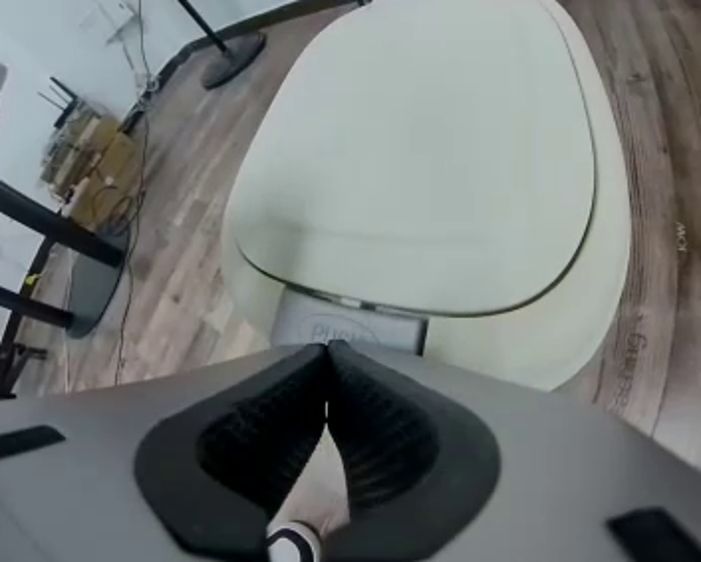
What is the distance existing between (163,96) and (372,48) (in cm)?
198.5

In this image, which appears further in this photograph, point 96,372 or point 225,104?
point 225,104

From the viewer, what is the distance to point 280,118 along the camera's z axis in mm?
185

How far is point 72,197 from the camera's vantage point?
1200 millimetres

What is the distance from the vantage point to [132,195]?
114.6 cm

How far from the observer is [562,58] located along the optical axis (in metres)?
0.117

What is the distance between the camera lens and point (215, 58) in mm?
1244

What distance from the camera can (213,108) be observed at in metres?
1.093

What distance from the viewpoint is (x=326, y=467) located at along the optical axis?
0.610m

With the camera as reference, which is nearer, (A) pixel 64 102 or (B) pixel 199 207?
(B) pixel 199 207

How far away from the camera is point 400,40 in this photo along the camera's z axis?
0.163m

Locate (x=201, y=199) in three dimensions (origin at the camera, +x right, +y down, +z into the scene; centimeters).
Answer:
(-49.9, -25.2, 90.6)

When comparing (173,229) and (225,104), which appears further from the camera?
(225,104)

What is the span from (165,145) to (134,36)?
1001 mm

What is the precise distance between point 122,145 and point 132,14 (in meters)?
0.911

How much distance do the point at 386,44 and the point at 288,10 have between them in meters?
1.438

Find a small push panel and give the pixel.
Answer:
(350, 328)

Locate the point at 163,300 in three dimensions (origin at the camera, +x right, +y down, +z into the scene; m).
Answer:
(-0.553, 0.085, 0.830)
